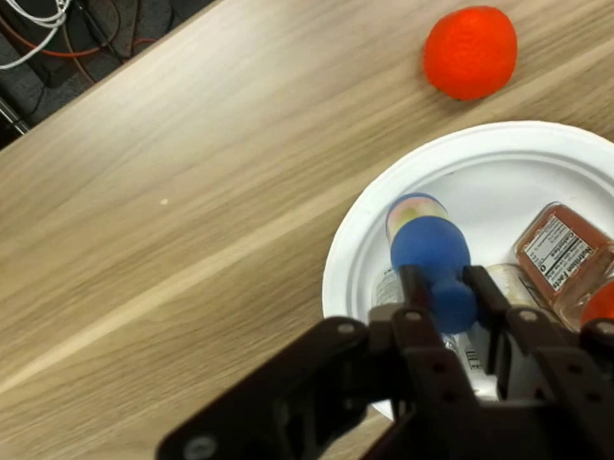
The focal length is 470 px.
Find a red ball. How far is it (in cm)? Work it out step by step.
Position in the image: (469, 61)
Endpoints: (424, 53), (516, 53)
Size in pixels = 516 - 424 = 92 px
True size ~ 4.4 cm
Distance from the camera = focal length * true size / size in pixels = 470 * 4.4 / 92 = 22.5 cm
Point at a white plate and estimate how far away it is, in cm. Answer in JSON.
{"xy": [503, 168], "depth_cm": 27.0}
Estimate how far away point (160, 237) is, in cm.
30.0
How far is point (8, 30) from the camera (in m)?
1.268
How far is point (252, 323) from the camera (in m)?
0.319
